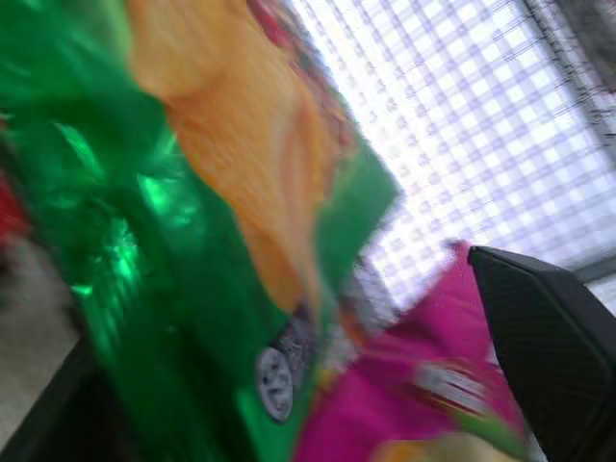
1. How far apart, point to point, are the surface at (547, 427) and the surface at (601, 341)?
About 21 millimeters
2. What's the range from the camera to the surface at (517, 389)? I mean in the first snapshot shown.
About 79 millimeters
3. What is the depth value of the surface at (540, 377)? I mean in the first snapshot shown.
About 71 millimeters
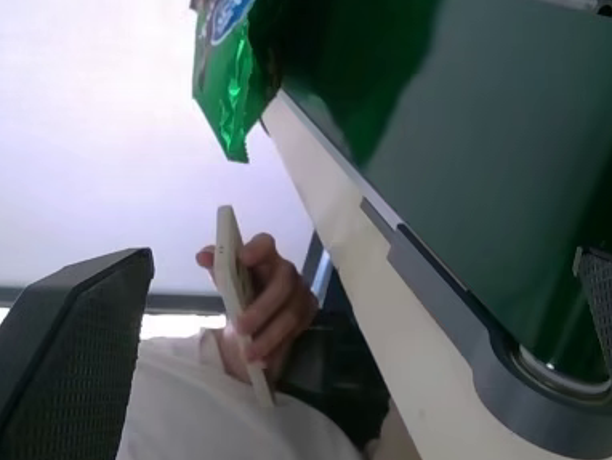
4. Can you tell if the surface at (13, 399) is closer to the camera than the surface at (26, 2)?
Yes
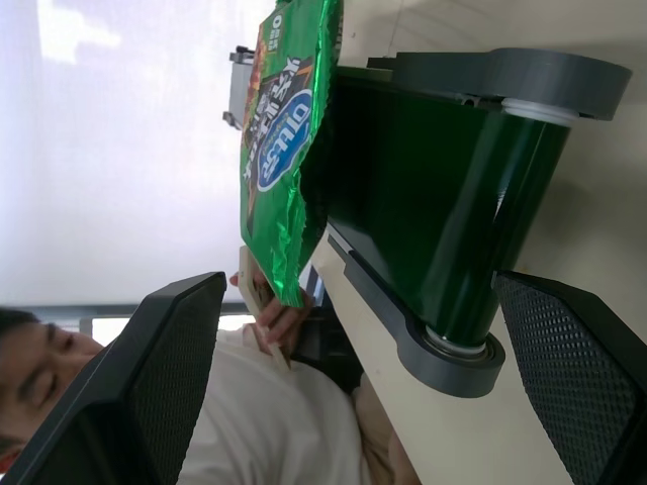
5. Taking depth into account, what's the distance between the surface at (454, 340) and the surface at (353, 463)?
About 654 millimeters
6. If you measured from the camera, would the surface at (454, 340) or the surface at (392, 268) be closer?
The surface at (454, 340)
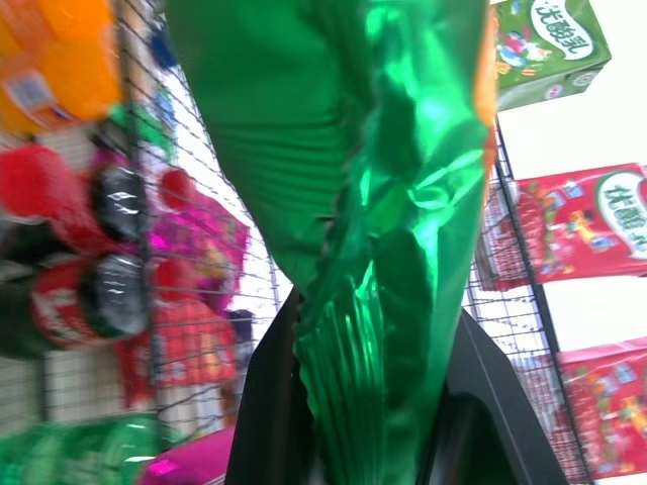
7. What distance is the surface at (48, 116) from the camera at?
About 298 millimeters
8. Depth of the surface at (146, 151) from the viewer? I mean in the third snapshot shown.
About 900 millimeters
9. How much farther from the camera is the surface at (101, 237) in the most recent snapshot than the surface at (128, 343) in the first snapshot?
211 millimeters
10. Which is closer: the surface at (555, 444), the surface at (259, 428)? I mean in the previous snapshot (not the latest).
The surface at (555, 444)
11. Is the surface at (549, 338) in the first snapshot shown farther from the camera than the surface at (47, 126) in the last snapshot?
No
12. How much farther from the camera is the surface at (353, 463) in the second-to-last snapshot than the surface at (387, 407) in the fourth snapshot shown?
604 millimeters
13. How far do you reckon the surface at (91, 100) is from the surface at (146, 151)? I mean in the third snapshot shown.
About 147 millimeters
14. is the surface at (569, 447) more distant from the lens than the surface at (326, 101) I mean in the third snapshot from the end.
No
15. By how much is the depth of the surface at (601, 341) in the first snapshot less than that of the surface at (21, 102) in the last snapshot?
224 millimeters
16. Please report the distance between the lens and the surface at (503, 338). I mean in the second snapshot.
About 131 millimeters
